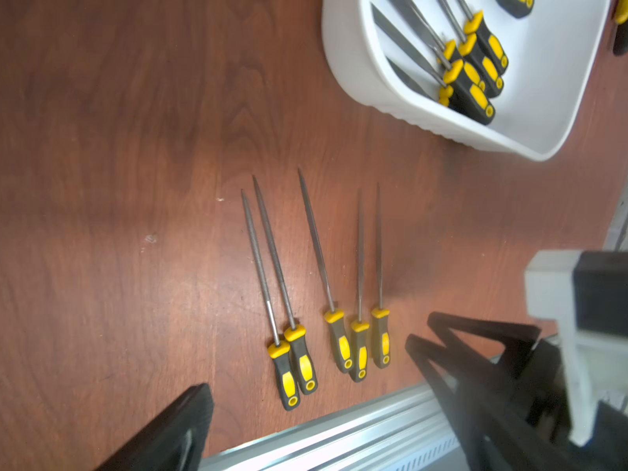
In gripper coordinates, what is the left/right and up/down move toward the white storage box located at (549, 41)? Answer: Right: 8.1 inches, up: 5.3 inches
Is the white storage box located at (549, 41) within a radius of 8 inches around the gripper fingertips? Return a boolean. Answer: False
